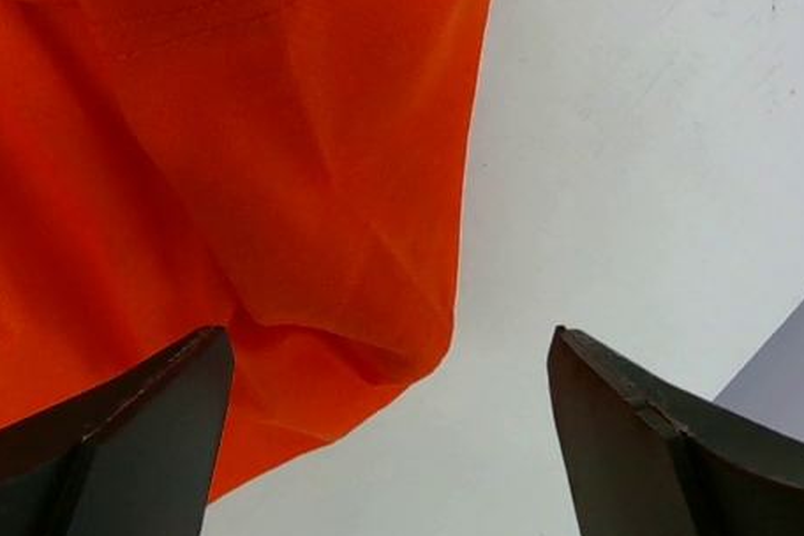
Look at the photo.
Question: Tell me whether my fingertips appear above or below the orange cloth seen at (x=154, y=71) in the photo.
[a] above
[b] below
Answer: b

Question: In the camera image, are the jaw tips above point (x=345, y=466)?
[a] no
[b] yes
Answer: b

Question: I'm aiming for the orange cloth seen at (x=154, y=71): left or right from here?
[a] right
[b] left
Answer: b

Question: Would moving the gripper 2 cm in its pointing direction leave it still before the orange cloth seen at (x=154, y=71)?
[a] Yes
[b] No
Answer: a

